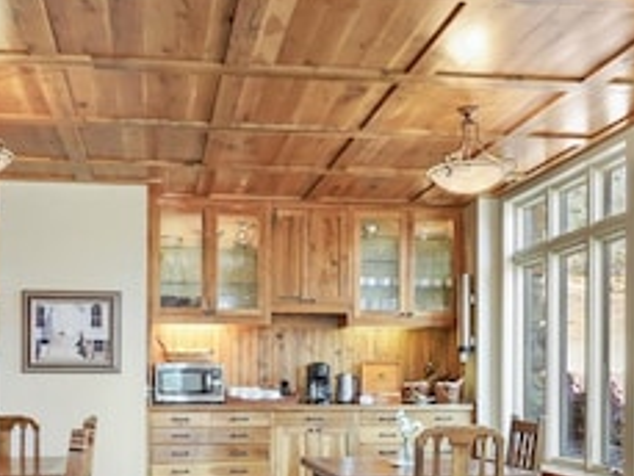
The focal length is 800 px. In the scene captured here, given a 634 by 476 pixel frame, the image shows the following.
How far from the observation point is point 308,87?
4.10 metres

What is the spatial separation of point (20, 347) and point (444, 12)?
3.60m

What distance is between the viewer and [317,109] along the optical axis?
14.5 ft

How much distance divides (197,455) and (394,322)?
1959 millimetres

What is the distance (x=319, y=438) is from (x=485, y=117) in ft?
8.32

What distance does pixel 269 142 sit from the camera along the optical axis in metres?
4.99

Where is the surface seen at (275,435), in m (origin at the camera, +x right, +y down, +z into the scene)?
(-0.31, 1.46, 5.68)

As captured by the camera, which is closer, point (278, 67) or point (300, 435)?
point (278, 67)

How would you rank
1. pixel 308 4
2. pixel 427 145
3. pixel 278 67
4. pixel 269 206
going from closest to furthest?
pixel 308 4, pixel 278 67, pixel 427 145, pixel 269 206

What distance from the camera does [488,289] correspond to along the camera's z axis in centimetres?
635

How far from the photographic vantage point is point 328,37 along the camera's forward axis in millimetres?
3547

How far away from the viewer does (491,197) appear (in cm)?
647

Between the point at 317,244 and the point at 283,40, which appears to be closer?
the point at 283,40

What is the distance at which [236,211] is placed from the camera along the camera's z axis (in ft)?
20.7

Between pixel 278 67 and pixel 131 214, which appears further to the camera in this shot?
pixel 131 214

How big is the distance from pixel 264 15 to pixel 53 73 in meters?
1.13

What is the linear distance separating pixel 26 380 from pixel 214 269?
1667mm

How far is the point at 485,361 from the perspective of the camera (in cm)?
621

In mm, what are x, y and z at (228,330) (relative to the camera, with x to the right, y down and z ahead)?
(-736, 774, 6449)

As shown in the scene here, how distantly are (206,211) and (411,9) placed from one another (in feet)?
10.6

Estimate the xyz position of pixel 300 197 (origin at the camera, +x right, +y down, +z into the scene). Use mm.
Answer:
(-151, -276, 6364)

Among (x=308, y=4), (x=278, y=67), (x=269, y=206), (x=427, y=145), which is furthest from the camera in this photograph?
(x=269, y=206)

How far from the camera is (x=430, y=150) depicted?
17.4ft
